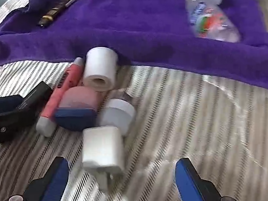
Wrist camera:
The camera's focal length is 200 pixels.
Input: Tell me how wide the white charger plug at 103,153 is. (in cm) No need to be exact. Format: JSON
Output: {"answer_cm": 3}
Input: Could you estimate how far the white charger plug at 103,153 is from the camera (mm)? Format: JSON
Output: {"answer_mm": 128}
